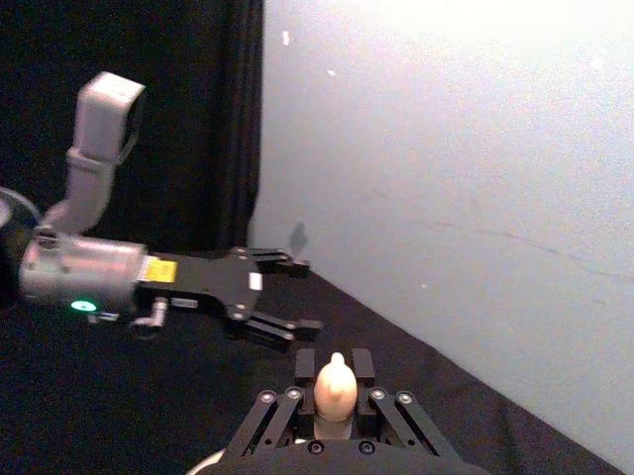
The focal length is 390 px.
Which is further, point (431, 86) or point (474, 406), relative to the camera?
point (431, 86)

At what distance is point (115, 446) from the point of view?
0.311 meters

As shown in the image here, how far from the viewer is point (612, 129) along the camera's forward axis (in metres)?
0.351

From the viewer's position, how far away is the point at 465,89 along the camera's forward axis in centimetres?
47.1

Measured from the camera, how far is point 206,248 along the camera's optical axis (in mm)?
971

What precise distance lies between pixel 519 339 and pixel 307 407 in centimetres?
38.2

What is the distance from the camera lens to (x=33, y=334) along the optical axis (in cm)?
44.6

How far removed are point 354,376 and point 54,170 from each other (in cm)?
85.8

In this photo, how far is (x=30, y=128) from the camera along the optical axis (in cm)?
74.6

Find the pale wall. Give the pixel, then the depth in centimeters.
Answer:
[475,120], 46.2 centimeters

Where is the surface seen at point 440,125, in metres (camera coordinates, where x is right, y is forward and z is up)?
(0.162, 0.504, 0.146)

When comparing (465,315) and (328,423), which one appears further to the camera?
(465,315)

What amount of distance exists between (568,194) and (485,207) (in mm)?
89

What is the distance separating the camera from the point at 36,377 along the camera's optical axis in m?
0.378

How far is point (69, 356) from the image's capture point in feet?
1.363

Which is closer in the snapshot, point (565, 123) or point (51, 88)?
point (565, 123)

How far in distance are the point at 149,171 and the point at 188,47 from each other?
0.283 m

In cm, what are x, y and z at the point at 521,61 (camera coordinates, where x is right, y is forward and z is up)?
(22.1, 41.4, 18.9)
